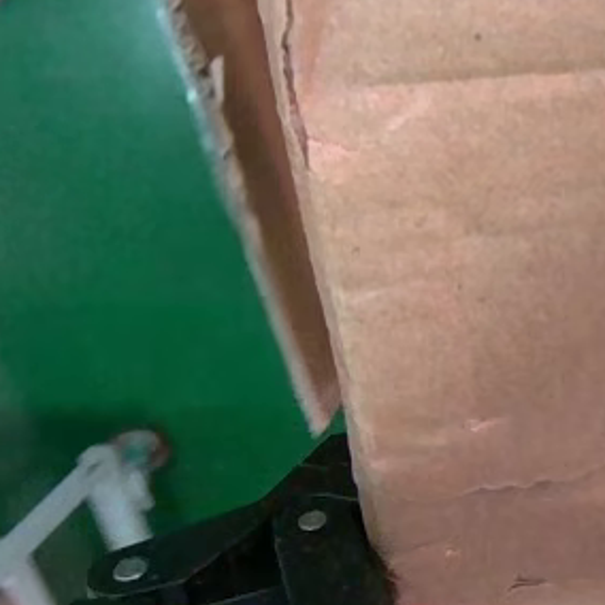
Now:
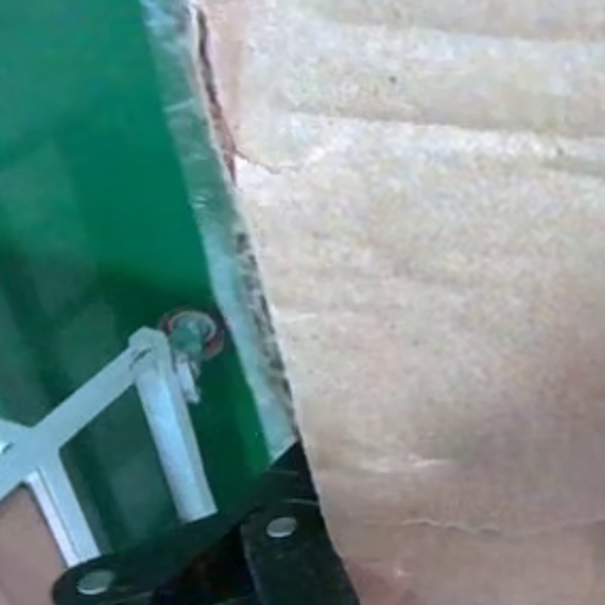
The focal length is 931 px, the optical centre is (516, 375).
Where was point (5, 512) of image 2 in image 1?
out of view
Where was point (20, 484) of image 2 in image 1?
out of view
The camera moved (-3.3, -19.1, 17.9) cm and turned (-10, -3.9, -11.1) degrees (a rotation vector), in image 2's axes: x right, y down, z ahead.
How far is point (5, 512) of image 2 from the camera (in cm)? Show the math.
Match in image 1: out of view, so can't triangulate
Depth ≈ 106.4 cm
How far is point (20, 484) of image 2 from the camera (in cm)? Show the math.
Match in image 1: out of view, so can't triangulate
Depth ≈ 107.6 cm
